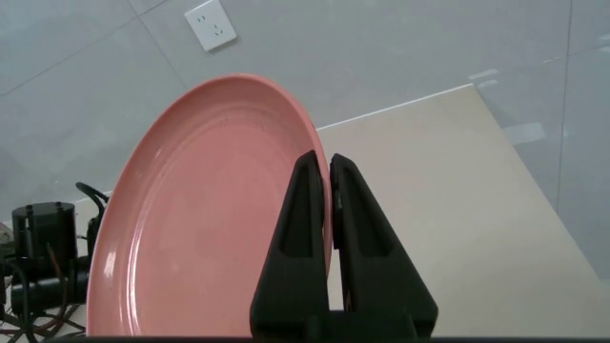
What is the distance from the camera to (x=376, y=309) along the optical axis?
66 mm

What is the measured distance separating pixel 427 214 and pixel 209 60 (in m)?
0.547

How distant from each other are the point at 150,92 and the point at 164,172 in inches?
26.59

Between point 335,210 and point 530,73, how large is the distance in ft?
2.331

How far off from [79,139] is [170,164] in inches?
36.43

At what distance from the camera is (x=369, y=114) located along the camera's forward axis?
711mm

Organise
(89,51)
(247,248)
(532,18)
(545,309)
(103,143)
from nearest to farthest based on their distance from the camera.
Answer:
(247,248) < (545,309) < (532,18) < (89,51) < (103,143)

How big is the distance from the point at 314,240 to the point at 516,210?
39.7 centimetres

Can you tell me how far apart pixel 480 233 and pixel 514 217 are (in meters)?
0.045

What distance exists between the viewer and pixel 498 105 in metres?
0.658

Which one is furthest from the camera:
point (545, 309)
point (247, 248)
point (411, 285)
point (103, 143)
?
point (103, 143)

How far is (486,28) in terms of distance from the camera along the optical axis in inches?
22.21

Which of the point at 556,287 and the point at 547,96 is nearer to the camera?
the point at 556,287

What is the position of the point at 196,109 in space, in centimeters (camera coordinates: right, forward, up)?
(-5.7, 17.1, 3.5)

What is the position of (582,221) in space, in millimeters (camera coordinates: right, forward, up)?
(771, 832, -134)

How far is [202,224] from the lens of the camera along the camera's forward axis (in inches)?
6.43

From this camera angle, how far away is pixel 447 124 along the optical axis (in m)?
0.565

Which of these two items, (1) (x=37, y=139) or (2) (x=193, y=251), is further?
(1) (x=37, y=139)

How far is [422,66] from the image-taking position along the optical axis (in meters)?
0.629

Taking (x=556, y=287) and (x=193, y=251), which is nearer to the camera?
(x=193, y=251)

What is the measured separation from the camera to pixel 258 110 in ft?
0.500

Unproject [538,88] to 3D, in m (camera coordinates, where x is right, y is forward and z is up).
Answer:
(0.487, 0.625, 0.173)

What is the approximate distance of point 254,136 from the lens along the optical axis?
0.503 feet
